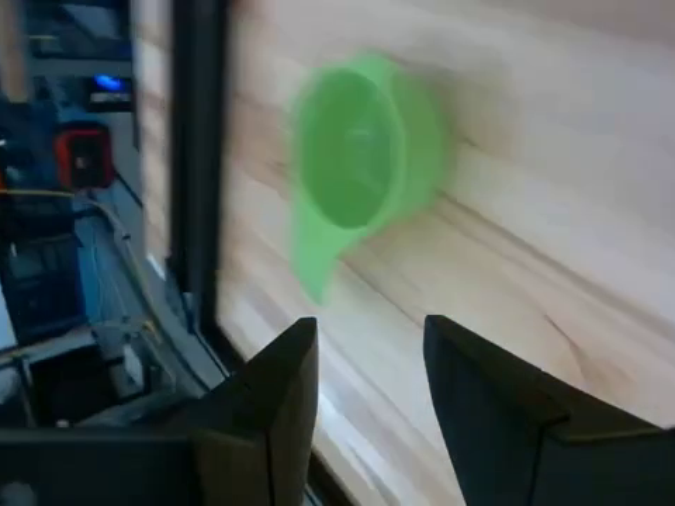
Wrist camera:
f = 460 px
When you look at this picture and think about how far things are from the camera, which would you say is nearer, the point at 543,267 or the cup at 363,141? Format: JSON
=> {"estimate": "point at 543,267"}
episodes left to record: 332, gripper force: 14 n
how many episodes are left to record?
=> 332 episodes
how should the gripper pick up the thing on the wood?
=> gently, by its sides or rim
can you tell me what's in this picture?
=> a robot gripper is pointing at a green cup-like object on a light wooden surface, with some cables and equipment off to the left.
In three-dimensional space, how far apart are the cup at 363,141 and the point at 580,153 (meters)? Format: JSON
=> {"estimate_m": 0.105}
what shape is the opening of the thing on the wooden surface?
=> its opening is round, looking like an oval from this angle.
